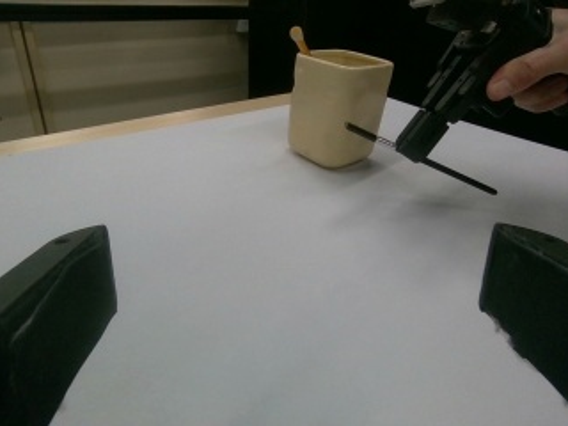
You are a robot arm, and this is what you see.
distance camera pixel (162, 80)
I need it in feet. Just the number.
5.2
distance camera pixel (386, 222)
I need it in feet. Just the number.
1.1
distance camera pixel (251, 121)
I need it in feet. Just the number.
1.7
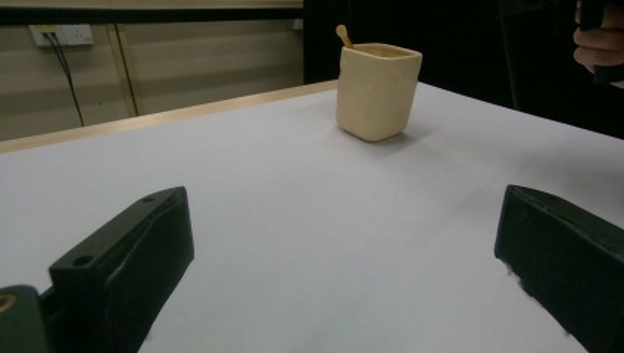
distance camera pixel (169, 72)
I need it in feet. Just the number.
4.7
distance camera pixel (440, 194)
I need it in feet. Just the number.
1.1
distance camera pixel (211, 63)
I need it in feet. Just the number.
5.1
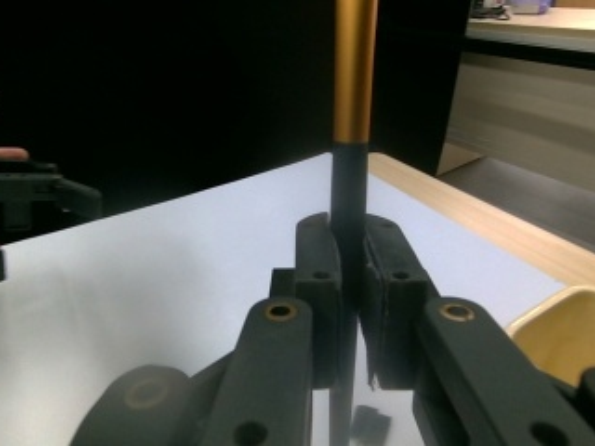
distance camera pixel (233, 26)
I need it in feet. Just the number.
2.7
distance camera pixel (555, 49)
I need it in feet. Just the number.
3.0
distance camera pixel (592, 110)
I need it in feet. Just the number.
4.0
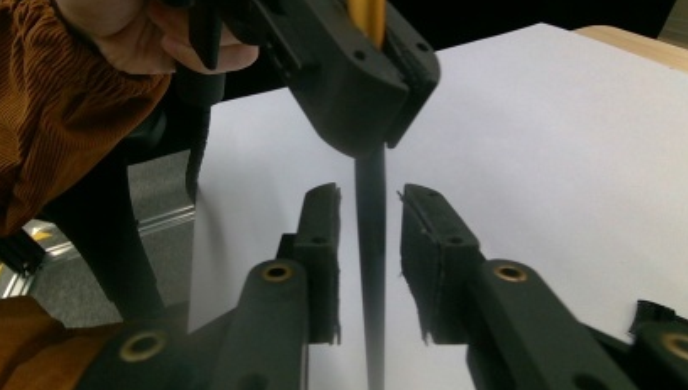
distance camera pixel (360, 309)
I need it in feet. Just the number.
0.7
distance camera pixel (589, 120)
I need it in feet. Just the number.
1.1
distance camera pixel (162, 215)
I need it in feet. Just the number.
4.4
